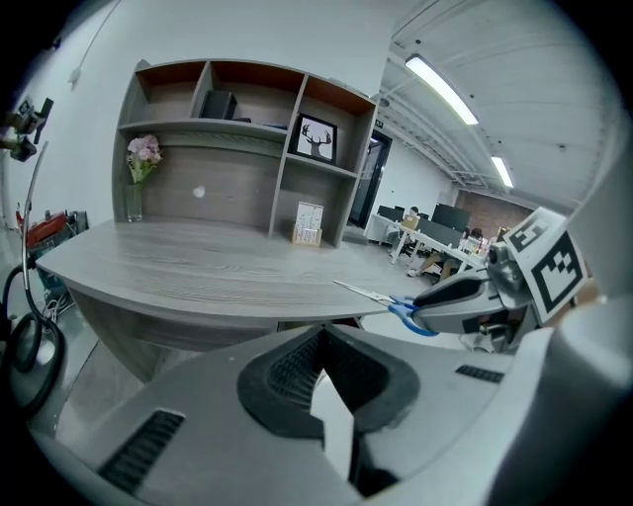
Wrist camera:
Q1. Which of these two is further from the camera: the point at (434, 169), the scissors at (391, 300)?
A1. As for the point at (434, 169) and the scissors at (391, 300), the farther away is the point at (434, 169).

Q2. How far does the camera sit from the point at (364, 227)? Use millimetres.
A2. The estimated depth of the point at (364, 227) from the camera is 3568 millimetres.

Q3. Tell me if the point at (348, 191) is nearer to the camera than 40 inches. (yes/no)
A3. Yes.

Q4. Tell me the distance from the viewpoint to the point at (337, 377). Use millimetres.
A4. The point at (337, 377) appears at a camera distance of 83 millimetres.

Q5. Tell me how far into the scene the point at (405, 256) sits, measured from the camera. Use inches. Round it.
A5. The point at (405, 256) lies at roughly 126 inches from the camera.

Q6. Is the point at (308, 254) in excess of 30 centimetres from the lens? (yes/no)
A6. Yes.

